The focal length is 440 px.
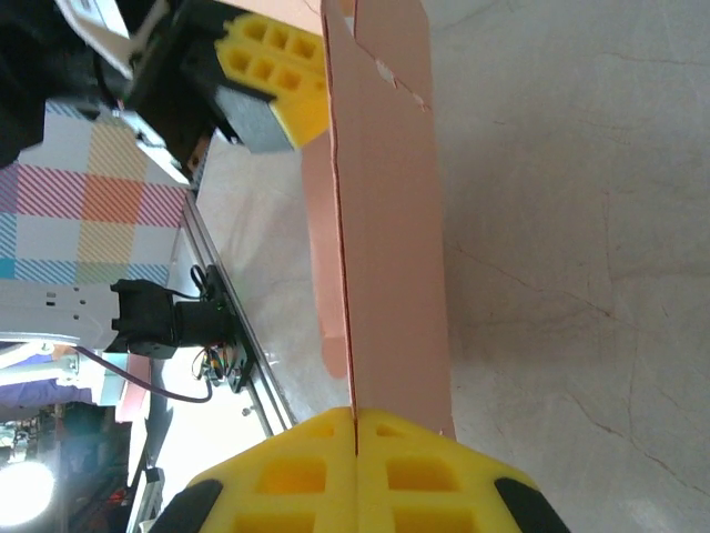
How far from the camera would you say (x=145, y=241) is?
32.37 inches

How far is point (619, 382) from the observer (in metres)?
0.201

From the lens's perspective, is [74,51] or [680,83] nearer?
[680,83]

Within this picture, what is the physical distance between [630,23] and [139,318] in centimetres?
50.7

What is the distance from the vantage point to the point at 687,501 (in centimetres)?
17.8

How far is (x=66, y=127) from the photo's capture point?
0.649 metres

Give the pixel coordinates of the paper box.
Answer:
(388, 222)

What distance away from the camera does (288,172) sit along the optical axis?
476 mm

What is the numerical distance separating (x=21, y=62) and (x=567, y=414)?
1.133ft

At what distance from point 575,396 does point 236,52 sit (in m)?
0.232

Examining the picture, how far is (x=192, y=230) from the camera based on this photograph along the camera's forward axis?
759 millimetres

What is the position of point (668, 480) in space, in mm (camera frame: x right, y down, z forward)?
(135, 90, 184)

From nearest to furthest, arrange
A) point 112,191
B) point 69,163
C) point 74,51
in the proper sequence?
point 74,51, point 69,163, point 112,191

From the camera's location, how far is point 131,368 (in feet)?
2.756

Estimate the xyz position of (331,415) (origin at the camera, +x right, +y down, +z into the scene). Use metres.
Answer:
(-0.004, 0.029, 0.086)

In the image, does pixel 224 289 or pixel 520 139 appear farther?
pixel 224 289

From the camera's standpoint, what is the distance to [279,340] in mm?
476

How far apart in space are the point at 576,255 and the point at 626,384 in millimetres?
64
